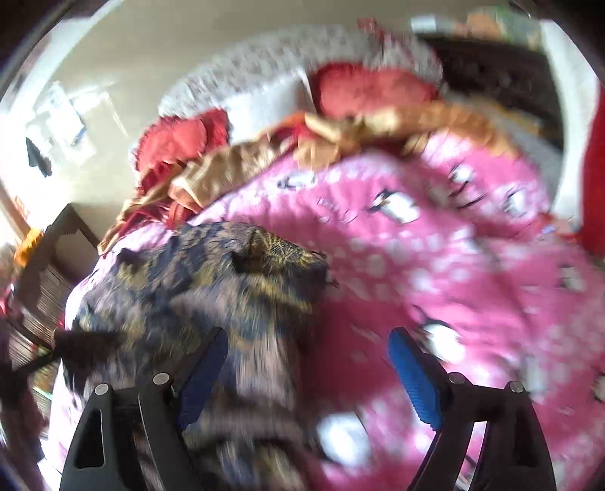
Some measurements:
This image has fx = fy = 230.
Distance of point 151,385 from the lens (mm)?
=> 60
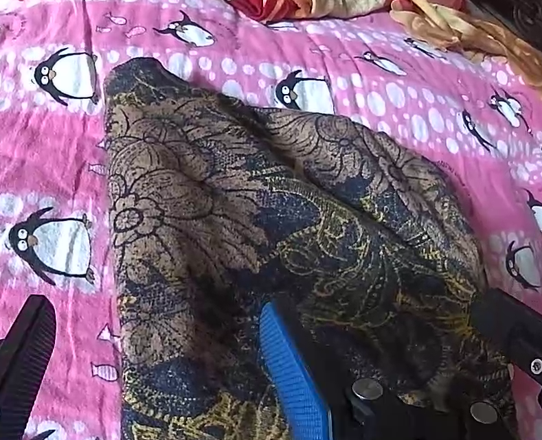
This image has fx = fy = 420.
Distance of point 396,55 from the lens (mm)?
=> 411
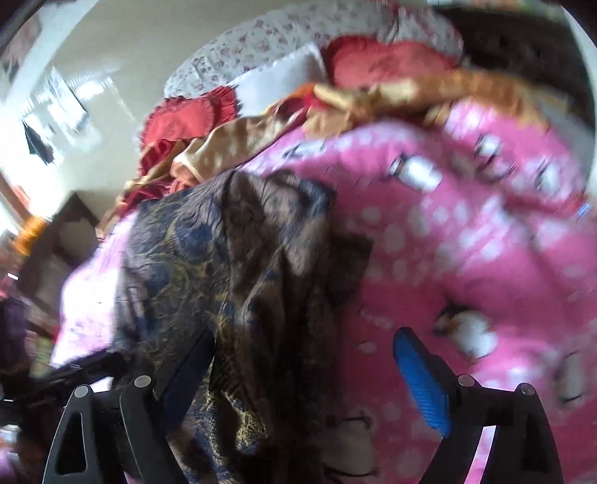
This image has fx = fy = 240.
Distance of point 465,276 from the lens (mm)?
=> 136
